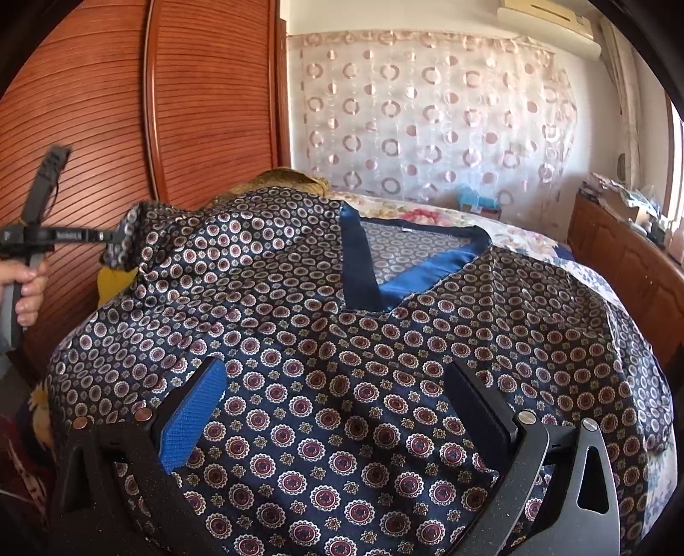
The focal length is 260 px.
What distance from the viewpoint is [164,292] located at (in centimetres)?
24.6

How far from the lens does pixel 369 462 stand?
121mm

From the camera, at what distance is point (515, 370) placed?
6.34 inches

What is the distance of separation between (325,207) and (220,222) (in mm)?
169

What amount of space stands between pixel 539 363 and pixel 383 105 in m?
2.073

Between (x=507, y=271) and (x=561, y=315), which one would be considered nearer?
(x=561, y=315)

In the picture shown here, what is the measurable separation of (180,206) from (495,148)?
200.3 cm

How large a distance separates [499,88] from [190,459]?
2.253 meters

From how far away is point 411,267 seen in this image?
30.1 centimetres

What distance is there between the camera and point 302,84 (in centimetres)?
176.1

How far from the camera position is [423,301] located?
9.45 inches

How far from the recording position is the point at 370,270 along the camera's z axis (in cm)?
29.8

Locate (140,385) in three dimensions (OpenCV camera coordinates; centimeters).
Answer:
(-15.5, 8.1, 15.6)

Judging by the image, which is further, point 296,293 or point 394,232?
point 394,232

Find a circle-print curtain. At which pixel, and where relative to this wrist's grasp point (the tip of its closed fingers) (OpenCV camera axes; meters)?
(428,116), offset (0.685, -1.274, 1.449)

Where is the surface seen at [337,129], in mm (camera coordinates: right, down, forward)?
(21, -1261, 1900)

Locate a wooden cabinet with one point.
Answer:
[633,265]

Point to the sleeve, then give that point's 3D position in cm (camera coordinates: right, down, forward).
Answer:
(137, 240), at (-25.0, -5.5, 26.1)

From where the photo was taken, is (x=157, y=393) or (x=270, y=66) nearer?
(x=157, y=393)

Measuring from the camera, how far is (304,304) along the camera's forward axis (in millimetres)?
247
